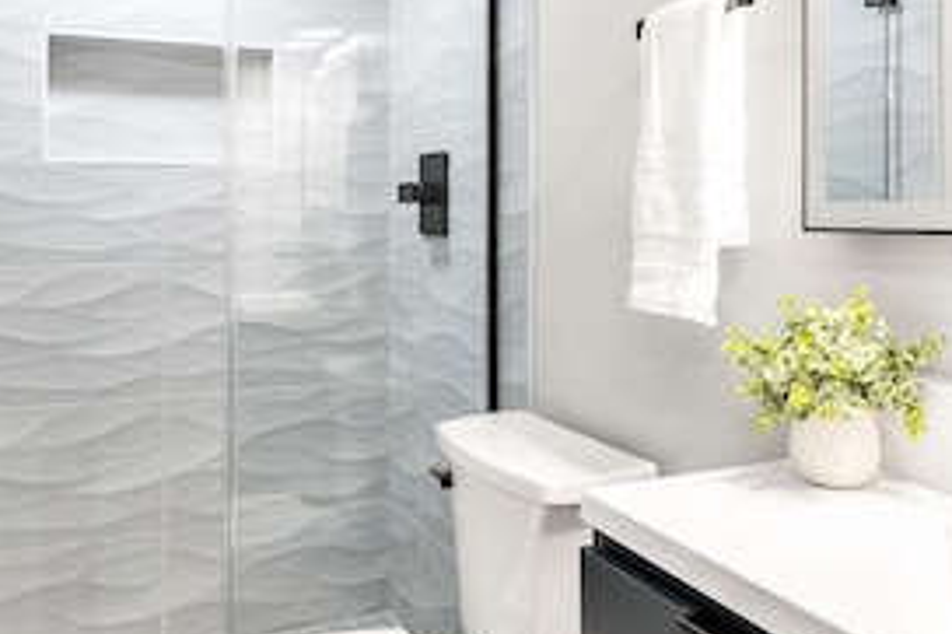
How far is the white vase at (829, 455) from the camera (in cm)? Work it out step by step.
Endpoints: (787, 450), (883, 450)
True size ~ 12.3 cm
Size in pixels = 883 - 787 = 96 px
Focal length ~ 990 px
Distance = focal length * true size / size in pixels = 990 * 12.3 / 96 = 126.8 cm
